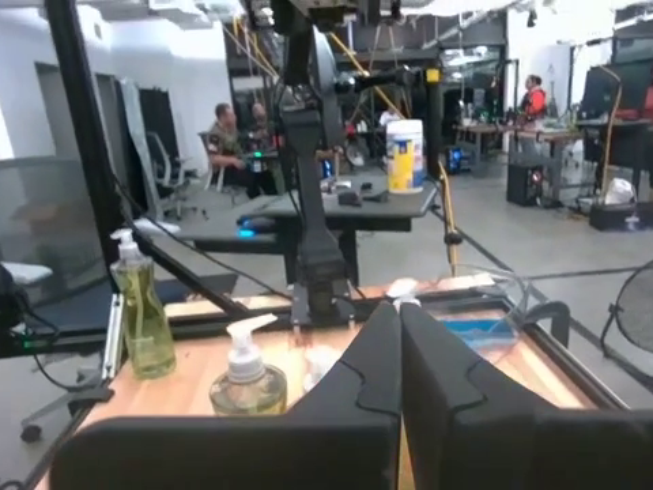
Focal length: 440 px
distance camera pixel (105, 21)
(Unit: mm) approx. 5589 mm
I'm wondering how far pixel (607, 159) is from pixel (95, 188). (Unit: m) approx. 4.850 m
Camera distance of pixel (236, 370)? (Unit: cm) approx. 35.3 cm
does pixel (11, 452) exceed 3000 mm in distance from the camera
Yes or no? no
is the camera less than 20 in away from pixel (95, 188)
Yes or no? no
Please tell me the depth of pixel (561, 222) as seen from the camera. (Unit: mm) approx. 4338 mm
